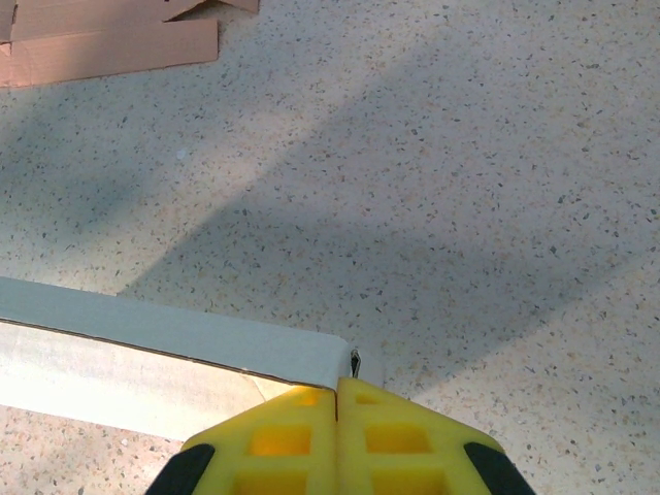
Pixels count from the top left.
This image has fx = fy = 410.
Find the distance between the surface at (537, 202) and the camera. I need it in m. It's about 0.237 meters away.
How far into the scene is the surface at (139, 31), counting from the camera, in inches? Depth: 12.8 inches.
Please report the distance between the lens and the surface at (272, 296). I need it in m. Roughly 0.249 meters.
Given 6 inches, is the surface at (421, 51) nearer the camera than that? No
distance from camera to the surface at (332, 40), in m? 0.300 meters from the camera.
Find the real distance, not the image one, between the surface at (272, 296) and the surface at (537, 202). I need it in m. I'd say 0.168 meters.
